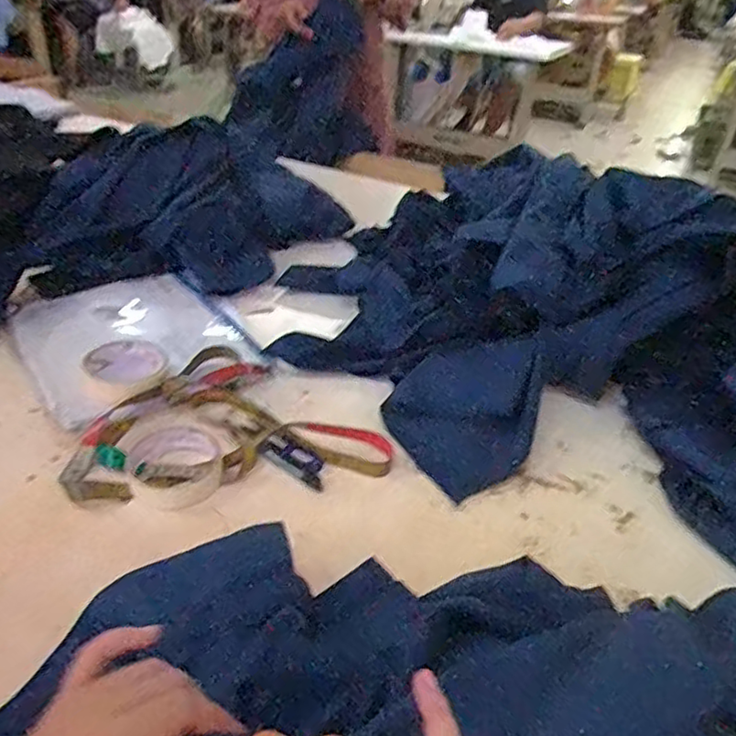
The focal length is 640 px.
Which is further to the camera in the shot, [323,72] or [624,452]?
[323,72]

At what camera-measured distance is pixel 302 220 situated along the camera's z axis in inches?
40.81

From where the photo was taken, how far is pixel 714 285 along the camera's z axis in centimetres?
68.9

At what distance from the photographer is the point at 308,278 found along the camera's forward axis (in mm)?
896

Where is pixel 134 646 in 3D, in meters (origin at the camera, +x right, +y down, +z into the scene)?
(-0.120, 0.143, 0.329)

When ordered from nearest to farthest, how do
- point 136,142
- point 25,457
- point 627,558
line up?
point 627,558
point 25,457
point 136,142

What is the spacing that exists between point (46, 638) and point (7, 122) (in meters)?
1.150

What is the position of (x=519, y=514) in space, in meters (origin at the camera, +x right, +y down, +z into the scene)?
(0.134, 0.130, 0.568)

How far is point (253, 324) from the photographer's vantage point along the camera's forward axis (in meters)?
0.818

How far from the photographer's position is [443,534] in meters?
0.550

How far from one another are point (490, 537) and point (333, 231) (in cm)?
64.1

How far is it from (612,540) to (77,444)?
49.4 centimetres

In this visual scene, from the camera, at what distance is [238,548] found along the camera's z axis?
1.533 feet

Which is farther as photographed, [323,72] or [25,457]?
[323,72]

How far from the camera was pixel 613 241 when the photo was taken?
0.728 meters

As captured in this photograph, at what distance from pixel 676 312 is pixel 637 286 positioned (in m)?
0.050

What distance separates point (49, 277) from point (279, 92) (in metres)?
0.963

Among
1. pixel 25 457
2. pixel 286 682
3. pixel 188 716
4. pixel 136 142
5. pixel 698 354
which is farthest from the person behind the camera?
pixel 136 142

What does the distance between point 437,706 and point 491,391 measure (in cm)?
39.3

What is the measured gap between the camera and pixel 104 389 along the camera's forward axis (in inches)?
25.79

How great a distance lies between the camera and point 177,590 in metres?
0.425

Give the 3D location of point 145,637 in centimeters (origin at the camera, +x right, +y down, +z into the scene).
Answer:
(-11.6, 14.0, 33.5)
